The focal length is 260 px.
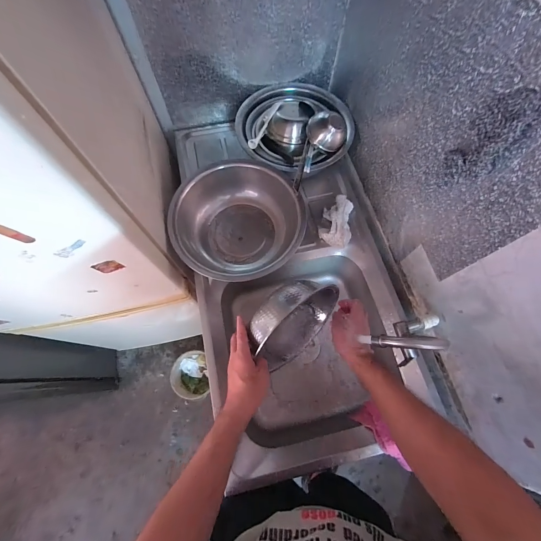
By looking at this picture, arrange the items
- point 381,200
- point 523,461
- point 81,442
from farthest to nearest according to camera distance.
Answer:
point 81,442 > point 381,200 > point 523,461

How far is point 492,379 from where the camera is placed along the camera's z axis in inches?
19.14

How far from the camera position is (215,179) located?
26.26 inches

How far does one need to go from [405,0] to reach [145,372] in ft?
5.488

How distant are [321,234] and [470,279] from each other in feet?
1.196

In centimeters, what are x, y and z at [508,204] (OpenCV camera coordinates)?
(35.2, -9.8, 39.0)

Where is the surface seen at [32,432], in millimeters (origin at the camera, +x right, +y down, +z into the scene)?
(-1153, 785, 1278)

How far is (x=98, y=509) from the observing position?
3.766ft

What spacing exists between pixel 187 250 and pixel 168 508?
0.473 m

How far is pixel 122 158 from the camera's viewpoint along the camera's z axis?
1.692 feet

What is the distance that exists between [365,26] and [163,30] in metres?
0.500

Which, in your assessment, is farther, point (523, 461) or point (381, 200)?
point (381, 200)

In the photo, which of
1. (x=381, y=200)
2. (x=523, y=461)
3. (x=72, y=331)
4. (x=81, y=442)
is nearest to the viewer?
(x=523, y=461)

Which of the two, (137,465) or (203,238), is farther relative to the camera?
(137,465)

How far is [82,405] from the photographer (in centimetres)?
130.9

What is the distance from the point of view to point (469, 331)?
0.513 m

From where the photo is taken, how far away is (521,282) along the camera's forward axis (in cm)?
39.3

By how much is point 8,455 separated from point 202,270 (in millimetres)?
1542

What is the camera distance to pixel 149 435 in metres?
1.271

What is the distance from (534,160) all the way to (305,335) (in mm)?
495

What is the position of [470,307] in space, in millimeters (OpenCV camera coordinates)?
(377, 69, 498)

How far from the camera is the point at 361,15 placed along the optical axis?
0.659 meters

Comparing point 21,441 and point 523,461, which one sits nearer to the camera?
point 523,461
